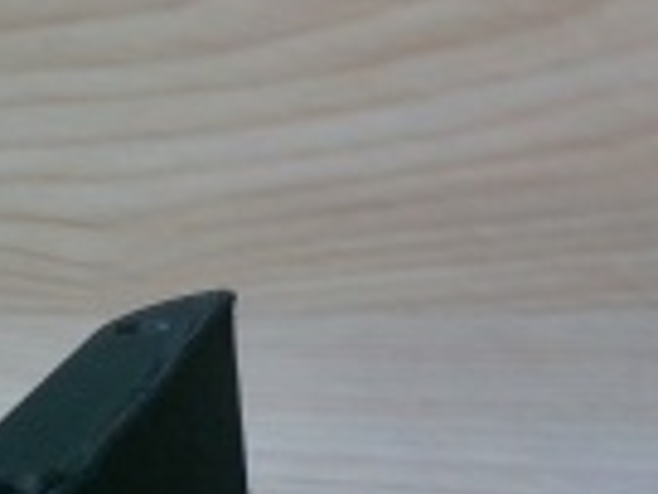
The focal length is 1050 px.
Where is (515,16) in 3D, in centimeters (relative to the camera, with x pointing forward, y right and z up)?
(20.0, 3.6, 4.4)

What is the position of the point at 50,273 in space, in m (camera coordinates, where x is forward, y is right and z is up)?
(0.193, -0.046, -0.005)

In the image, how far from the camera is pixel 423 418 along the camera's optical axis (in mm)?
159

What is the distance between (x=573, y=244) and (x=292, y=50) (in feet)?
0.235

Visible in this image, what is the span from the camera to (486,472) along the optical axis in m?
0.152

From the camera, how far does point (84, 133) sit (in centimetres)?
21.1

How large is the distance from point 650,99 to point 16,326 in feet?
0.379

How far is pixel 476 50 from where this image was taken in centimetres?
19.8

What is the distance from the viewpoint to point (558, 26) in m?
0.196

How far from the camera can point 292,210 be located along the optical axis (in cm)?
18.8

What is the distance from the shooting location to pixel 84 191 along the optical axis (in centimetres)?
20.2

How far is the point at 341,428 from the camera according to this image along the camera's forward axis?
0.162 meters

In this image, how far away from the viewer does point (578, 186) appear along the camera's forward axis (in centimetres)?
17.5

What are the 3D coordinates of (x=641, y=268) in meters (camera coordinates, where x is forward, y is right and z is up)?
(0.163, 0.050, -0.003)

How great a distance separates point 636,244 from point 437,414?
0.043 metres
